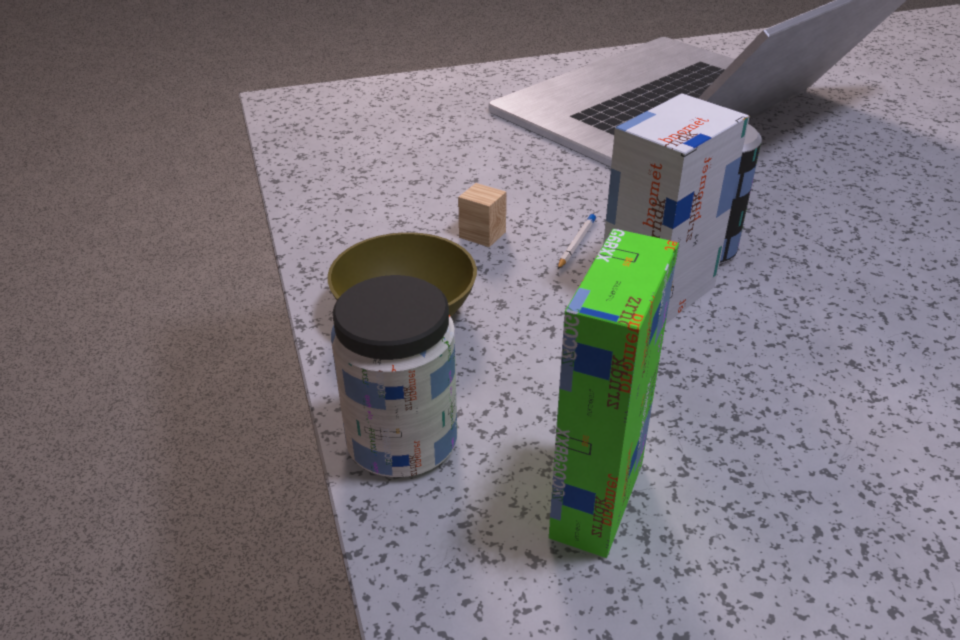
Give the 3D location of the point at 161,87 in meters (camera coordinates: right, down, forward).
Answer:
(-1.095, -0.799, 2.885)

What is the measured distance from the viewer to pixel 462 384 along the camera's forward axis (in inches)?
25.83

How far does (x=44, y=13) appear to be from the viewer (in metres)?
3.516

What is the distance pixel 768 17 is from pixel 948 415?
3.202 metres

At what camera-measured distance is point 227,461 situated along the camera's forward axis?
1.519 meters

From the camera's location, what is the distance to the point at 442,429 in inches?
22.28

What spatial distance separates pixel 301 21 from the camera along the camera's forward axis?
3419mm

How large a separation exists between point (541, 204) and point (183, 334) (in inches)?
46.45

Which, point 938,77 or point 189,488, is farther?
point 189,488

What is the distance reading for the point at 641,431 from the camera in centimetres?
53.3

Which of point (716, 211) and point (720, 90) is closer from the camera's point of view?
point (716, 211)

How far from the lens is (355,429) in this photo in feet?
1.835

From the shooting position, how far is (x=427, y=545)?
21.09 inches

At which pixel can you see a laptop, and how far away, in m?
[682,67], 1.142 m

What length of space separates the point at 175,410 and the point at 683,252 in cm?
123.2

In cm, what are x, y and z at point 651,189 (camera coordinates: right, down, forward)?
(13.1, -10.0, 64.3)

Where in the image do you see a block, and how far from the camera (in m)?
(482, 214), 0.792 m

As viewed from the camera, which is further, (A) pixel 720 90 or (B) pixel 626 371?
(A) pixel 720 90

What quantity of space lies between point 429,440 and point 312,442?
41.03 inches
